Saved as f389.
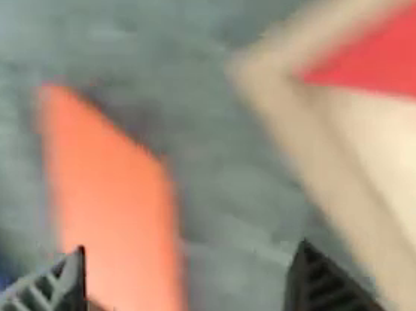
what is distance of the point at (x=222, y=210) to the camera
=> 6.5 inches.
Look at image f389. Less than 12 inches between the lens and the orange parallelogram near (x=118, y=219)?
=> Yes.
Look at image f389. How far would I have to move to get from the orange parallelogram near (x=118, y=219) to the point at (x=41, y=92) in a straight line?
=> 1.4 inches.
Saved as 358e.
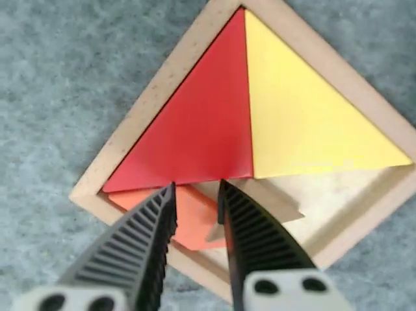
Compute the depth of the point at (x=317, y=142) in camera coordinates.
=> 4.9 inches.
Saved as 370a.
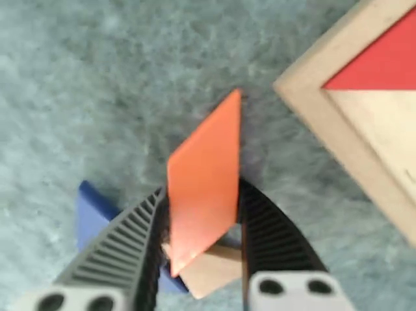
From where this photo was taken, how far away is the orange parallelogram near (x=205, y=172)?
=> 4.2 inches.
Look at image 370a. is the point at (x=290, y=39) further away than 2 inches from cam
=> Yes.
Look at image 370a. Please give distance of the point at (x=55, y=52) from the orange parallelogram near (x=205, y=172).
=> 2.5 inches.
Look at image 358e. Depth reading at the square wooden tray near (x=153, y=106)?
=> 4.8 inches.
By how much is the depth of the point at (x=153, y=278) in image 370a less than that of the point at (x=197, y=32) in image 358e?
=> 0.8 inches.
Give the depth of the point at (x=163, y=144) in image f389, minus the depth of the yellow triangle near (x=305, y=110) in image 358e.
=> 1.6 inches.
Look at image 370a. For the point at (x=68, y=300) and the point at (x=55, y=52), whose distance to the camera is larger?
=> The point at (x=55, y=52).
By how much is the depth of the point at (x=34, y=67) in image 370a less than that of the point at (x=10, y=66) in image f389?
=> 2.5 inches.
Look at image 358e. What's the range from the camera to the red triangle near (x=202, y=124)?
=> 4.8 inches.
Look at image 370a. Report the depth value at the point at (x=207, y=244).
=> 4.6 inches.
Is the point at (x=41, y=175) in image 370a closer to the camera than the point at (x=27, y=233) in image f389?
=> Yes.
